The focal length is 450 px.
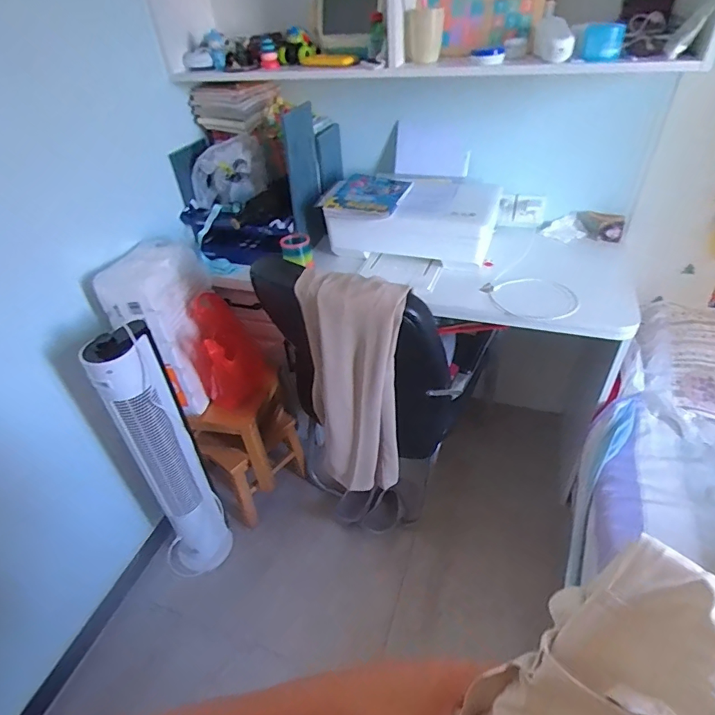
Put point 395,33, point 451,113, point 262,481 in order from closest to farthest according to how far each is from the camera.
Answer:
point 395,33 < point 451,113 < point 262,481

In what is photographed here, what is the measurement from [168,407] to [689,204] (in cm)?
149.4

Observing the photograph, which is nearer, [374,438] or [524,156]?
[374,438]

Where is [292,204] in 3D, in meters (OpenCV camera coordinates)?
(-0.184, -0.430, 1.275)

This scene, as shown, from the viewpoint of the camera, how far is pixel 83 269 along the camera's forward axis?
1.02 metres

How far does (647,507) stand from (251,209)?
4.151ft

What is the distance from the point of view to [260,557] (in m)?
1.43

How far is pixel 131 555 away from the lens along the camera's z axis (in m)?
1.44

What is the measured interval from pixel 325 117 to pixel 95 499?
4.439 ft

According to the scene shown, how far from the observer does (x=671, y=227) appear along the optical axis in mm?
1299

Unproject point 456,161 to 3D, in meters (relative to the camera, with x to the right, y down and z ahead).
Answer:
(0.299, -0.590, 1.364)

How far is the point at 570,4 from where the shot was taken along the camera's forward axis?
104.0 centimetres

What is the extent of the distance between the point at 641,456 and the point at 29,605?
1.70 meters

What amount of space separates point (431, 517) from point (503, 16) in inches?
54.31

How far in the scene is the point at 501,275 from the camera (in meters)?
1.21

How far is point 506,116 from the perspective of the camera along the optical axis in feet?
4.18

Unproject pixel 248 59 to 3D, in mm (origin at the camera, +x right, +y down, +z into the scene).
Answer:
(-310, -846, 1285)

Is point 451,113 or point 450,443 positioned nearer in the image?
point 451,113

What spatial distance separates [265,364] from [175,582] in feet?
2.33

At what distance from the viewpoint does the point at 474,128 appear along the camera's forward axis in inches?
51.39

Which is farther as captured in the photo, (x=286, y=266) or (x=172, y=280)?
(x=286, y=266)

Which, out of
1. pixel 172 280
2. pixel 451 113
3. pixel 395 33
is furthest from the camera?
pixel 451 113

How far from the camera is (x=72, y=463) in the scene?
1340 millimetres
